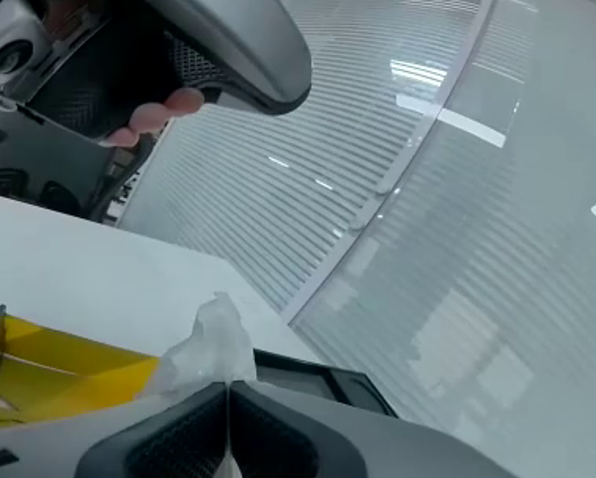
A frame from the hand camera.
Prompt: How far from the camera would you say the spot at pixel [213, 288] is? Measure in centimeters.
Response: 44.5 centimeters

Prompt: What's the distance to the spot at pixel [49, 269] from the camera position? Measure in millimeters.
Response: 182 millimeters

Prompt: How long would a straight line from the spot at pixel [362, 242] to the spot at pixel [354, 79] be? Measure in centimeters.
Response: 48.6 centimeters

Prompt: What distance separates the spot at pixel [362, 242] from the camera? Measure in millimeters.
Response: 535 millimeters

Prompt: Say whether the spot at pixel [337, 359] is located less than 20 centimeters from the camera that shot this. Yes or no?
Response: no

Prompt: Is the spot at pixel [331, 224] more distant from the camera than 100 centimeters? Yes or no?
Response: no

